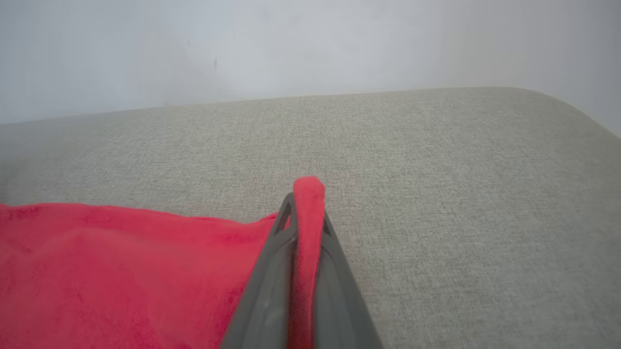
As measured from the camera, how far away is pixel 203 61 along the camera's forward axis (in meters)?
0.39

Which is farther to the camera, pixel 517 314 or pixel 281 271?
pixel 517 314

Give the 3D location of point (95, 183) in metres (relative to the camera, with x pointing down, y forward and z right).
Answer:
(-0.007, 0.180, -0.170)

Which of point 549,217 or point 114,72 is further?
point 114,72

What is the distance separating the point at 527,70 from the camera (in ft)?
1.32

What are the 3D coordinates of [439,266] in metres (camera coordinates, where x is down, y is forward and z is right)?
(0.039, 0.125, 0.067)

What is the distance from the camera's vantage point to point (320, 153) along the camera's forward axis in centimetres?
19.4

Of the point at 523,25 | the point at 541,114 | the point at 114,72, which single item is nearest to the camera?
the point at 541,114

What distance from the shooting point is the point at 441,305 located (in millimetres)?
113

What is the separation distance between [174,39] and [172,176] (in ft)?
1.04

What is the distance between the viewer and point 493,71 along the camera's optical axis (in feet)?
1.33

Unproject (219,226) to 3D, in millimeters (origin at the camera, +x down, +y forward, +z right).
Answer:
(20, 141, -55)

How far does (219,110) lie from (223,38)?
0.19 metres

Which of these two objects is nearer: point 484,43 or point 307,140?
point 307,140

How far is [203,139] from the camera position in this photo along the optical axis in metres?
0.22

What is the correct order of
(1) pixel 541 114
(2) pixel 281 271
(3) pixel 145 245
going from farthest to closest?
(1) pixel 541 114 → (3) pixel 145 245 → (2) pixel 281 271

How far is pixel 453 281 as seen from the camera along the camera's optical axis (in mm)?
120

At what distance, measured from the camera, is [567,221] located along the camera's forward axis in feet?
0.47

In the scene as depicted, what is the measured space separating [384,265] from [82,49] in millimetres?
559

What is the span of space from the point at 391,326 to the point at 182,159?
0.19 meters

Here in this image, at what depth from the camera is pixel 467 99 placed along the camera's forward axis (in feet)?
0.86

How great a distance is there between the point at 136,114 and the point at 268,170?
8.13 inches

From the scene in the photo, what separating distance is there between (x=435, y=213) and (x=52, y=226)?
251mm
